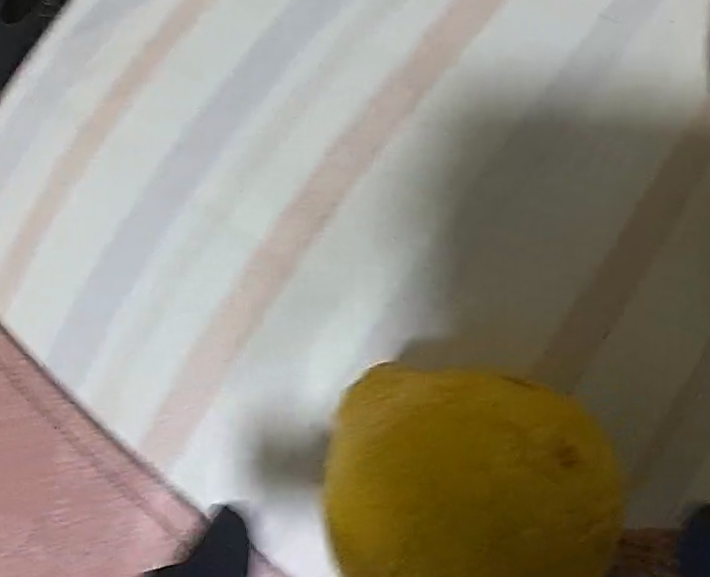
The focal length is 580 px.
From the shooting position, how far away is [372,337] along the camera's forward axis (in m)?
0.154

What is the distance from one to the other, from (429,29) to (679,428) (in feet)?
0.453

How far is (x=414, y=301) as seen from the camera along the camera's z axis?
15.3cm

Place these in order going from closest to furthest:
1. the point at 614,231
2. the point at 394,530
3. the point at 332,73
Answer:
the point at 394,530, the point at 614,231, the point at 332,73

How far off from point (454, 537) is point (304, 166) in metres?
0.112

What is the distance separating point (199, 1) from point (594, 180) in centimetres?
14.4

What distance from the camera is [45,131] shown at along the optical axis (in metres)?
0.183

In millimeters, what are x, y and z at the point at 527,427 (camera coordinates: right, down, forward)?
(29, 24, 94)

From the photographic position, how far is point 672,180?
146 millimetres

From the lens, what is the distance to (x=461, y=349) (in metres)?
0.149

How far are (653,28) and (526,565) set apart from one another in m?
0.161

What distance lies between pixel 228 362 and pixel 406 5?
120 millimetres

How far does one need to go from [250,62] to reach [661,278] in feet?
0.456

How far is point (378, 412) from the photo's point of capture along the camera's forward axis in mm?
109

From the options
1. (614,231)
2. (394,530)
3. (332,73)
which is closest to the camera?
(394,530)

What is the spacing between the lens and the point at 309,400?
0.506ft

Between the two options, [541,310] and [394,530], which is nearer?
[394,530]

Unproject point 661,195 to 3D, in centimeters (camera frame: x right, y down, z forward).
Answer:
(8.5, -2.8, 14.6)

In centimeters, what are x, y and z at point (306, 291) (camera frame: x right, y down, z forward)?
(-1.3, 0.1, 15.8)

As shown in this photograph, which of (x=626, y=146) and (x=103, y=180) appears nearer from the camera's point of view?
(x=626, y=146)

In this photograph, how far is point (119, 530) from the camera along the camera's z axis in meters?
0.159

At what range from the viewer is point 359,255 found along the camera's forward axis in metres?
0.157

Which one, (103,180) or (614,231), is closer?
(614,231)
